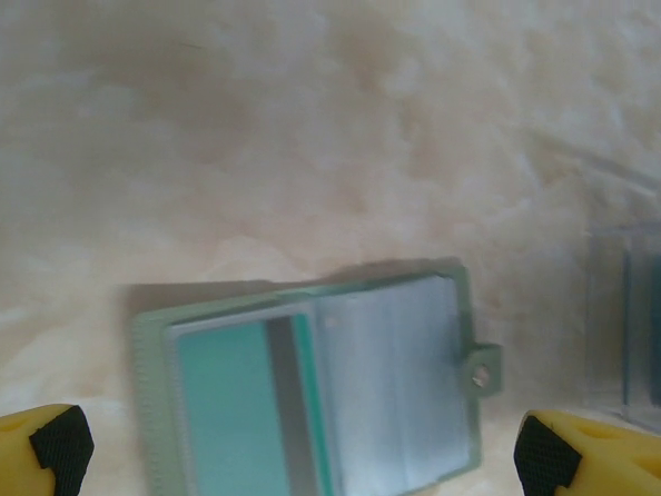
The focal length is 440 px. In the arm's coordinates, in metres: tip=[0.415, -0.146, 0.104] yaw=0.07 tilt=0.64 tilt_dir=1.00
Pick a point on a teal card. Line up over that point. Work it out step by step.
Teal card: at (228, 423)
Spot straight below the gripper: (217, 370)
Error right in the picture ≈ 0.005 m
Error up in the picture ≈ -0.020 m
Picture right, in the arm's axes = (cos(yaw), sin(yaw)) = (cos(0.07), sin(0.07)) = (0.998, 0.070)
Picture up, in the arm's axes = (-sin(yaw), cos(yaw)) = (-0.070, 0.998)
Move = error right * picture right + error up * picture up = 0.005 * (0.998, 0.070) + (-0.020) * (-0.070, 0.998) = (0.006, -0.020) m
New position = tip + move = (0.415, -0.146) + (0.006, -0.020) = (0.421, -0.166) m
Length of the move = sqrt(0.006^2 + (-0.020)^2) = 0.021 m
Lined up already (within 0.02 m)? 0.021 >= 0.02, so no
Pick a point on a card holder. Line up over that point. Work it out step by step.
Card holder: at (394, 379)
Spot straight below the gripper: (217, 370)
Error right in the picture ≈ 0.082 m
Error up in the picture ≈ -0.011 m
Picture right, in the arm's axes = (cos(yaw), sin(yaw)) = (cos(0.07), sin(0.07)) = (0.998, 0.070)
Picture up, in the arm's axes = (-sin(yaw), cos(yaw)) = (-0.070, 0.998)
Move = error right * picture right + error up * picture up = 0.082 * (0.998, 0.070) + (-0.011) * (-0.070, 0.998) = (0.083, -0.005) m
New position = tip + move = (0.415, -0.146) + (0.083, -0.005) = (0.498, -0.151) m
Length of the move = sqrt(0.083^2 + (-0.005)^2) = 0.083 m
Lined up already (within 0.02 m)? 0.083 >= 0.02, so no
